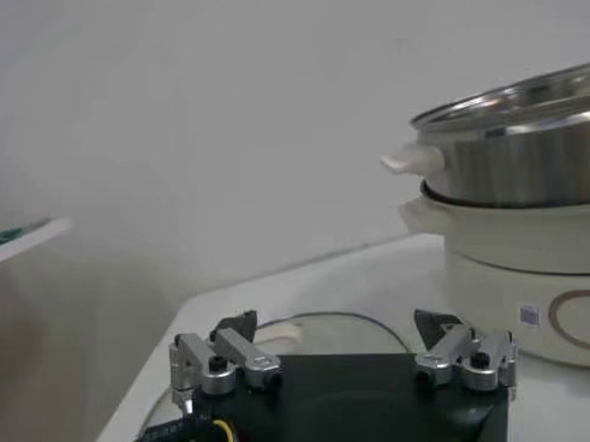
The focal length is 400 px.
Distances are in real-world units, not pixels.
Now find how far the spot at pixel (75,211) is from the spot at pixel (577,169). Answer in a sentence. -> The real-world distance between the spot at pixel (577,169) and the spot at pixel (75,211) is approximately 75.0 centimeters.
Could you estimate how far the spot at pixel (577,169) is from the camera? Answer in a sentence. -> As far as I can tell, the spot at pixel (577,169) is 25.7 centimeters from the camera.
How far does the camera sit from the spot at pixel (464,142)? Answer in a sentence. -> From where the picture was taken, the spot at pixel (464,142) is about 31.0 centimeters away.
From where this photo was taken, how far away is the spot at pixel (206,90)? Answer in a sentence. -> Looking through the camera, the spot at pixel (206,90) is about 66.3 centimeters away.
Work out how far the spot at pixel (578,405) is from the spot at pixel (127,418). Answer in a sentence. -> The real-world distance between the spot at pixel (578,405) and the spot at pixel (127,418) is approximately 43.9 centimeters.
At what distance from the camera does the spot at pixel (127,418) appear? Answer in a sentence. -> From where the picture was taken, the spot at pixel (127,418) is about 44.6 centimeters away.
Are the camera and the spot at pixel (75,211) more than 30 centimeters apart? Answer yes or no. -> yes
